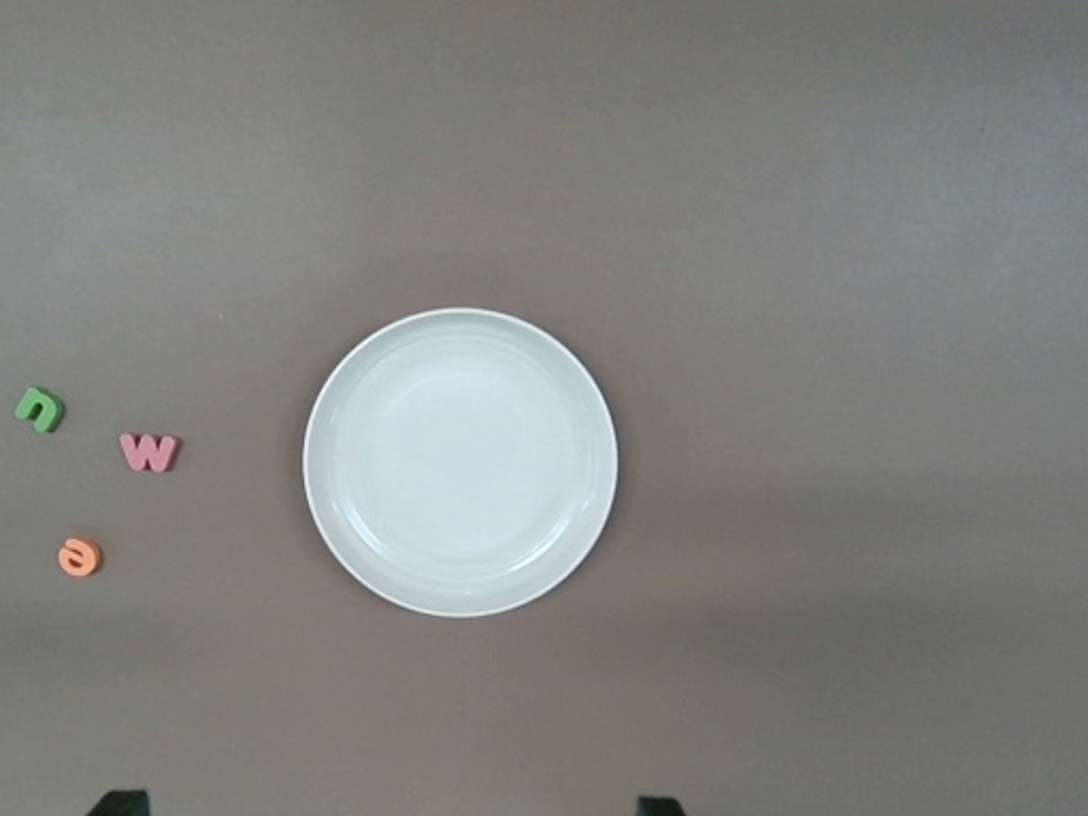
How wide is the beige plate at [460, 463], so I know how far to open the claw, in centimeters?
=> 20.0
